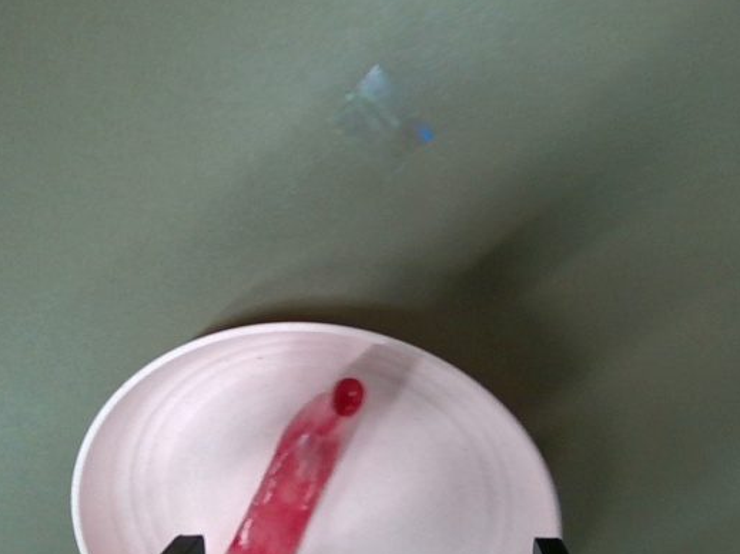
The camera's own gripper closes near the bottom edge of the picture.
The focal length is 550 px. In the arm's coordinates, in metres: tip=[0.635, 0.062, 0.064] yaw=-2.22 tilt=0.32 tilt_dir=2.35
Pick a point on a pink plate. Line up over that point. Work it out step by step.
Pink plate: pixel (445, 463)
Going straight down, the gripper lands at: (387, 433)
Error right in the picture ~ 0.023 m
Error up in the picture ~ -0.014 m
Picture right, in the arm's axes = (cos(yaw), sin(yaw)) = (cos(-2.22), sin(-2.22)) = (-0.605, -0.797)
Picture up, in the arm's axes = (-sin(yaw), cos(yaw)) = (0.797, -0.605)
Move = error right * picture right + error up * picture up = 0.023 * (-0.605, -0.797) + (-0.014) * (0.797, -0.605) = (-0.025, -0.010) m
Target = tip + move = (0.635, 0.062) + (-0.025, -0.010) = (0.610, 0.052) m
Distance to move = sqrt((-0.025)**2 + (-0.010)**2) = 0.027 m
Lined up to begin with (within 0.02 m)? 0.027 >= 0.02, so no
